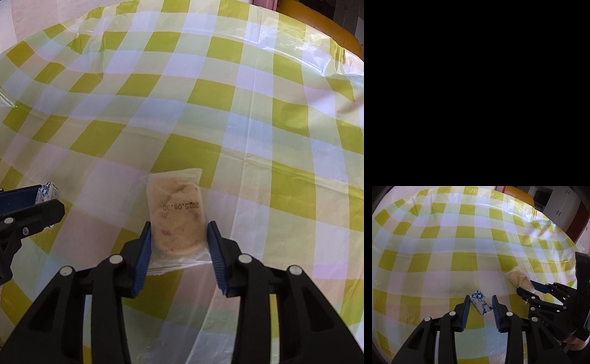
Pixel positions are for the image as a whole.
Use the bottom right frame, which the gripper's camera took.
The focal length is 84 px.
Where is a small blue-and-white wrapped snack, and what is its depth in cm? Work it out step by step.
Location: (481, 304)
Edges: (472, 293), (489, 313)
Span in pixels = √((489 - 472)² + (313 - 293)²) = 26 px
Physical span ≈ 3.6 cm
Depth = focal length · physical span / span in pixels = 84 · 3.6 / 26 = 11.6 cm
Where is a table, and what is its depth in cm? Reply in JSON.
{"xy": [453, 240], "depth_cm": 20.5}
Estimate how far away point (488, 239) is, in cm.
23.3
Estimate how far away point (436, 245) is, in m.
0.187
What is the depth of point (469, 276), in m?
0.166
